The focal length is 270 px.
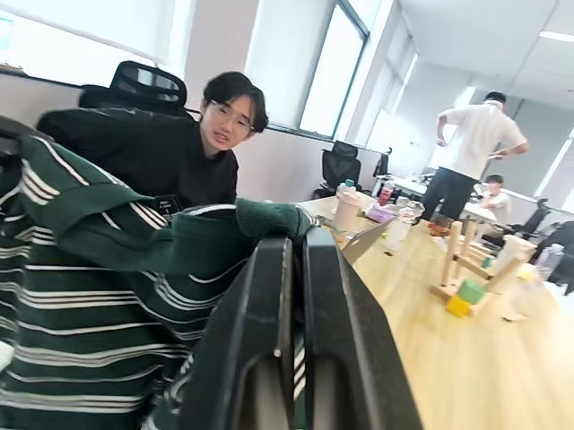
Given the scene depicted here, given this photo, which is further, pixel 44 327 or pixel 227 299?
pixel 44 327

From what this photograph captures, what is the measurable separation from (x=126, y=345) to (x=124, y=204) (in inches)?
2.90

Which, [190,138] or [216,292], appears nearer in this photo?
[216,292]

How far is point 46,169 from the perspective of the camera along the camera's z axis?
0.498 feet

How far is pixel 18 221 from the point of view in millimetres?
156

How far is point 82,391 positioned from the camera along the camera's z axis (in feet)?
0.475

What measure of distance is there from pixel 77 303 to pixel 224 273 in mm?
95

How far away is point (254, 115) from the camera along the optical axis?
0.913m

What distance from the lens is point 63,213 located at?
0.139 m

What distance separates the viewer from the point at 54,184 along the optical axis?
147 mm

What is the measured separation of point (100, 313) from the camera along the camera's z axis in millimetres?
142

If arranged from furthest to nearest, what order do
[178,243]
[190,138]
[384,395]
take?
[190,138] > [178,243] > [384,395]

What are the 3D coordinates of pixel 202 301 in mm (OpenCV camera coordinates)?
(-35, 29, 110)

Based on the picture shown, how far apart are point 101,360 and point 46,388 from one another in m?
0.039

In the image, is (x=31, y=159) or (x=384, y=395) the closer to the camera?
(x=384, y=395)

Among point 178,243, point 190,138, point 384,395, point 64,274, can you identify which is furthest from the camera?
point 190,138

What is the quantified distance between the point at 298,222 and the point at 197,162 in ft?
3.105

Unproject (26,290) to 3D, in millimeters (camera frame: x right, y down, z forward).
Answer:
(-138, 33, 142)

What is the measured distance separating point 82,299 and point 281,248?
12.7cm

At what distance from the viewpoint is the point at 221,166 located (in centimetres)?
101.2

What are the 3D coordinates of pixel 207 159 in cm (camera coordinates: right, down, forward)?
(-28.9, -24.9, 97.1)

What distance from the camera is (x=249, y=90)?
0.883m

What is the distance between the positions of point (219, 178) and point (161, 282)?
940 millimetres
